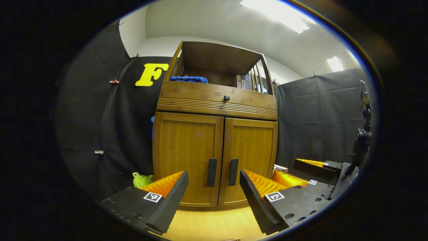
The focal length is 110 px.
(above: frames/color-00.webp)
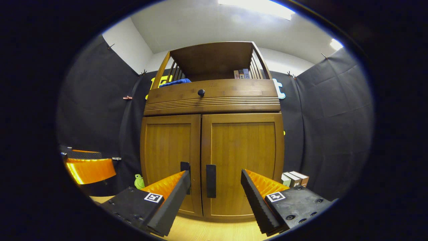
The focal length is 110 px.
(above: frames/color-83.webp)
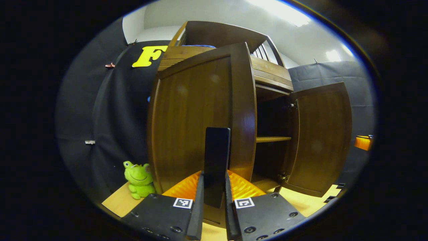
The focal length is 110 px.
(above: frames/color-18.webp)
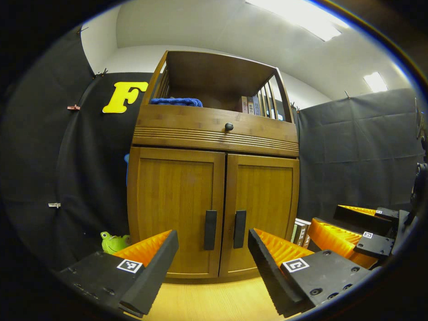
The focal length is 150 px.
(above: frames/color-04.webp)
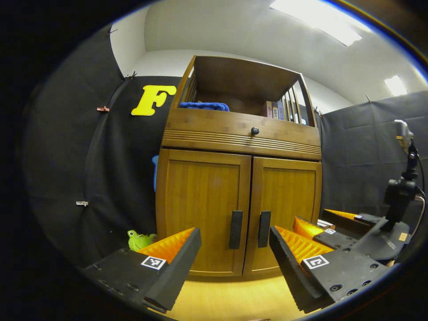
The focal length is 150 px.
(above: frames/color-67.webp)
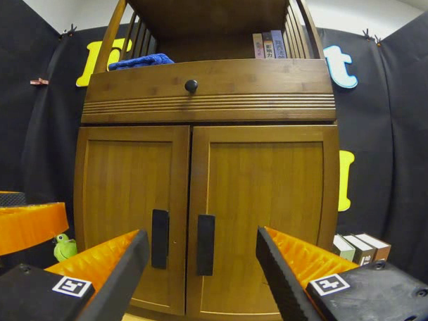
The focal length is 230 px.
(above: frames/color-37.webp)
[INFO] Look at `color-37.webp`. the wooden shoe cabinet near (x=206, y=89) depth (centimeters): 42.6
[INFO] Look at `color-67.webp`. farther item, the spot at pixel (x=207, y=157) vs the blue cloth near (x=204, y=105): blue cloth near (x=204, y=105)
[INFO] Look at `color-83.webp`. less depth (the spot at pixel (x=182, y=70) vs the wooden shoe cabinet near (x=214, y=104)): wooden shoe cabinet near (x=214, y=104)
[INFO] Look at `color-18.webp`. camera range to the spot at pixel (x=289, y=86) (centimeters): 36.0
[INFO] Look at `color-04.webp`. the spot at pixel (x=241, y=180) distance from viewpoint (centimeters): 42.0
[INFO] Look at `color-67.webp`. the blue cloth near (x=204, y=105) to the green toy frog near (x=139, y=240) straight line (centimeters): 63.6
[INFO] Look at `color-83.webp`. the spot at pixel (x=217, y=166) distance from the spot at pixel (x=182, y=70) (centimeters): 89.8
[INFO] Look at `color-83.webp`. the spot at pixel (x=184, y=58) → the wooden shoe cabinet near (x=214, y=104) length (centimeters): 62.7
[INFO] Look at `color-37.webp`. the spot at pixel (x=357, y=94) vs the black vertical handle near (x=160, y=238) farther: spot at pixel (x=357, y=94)
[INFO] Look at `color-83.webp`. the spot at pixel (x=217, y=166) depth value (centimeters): 31.7
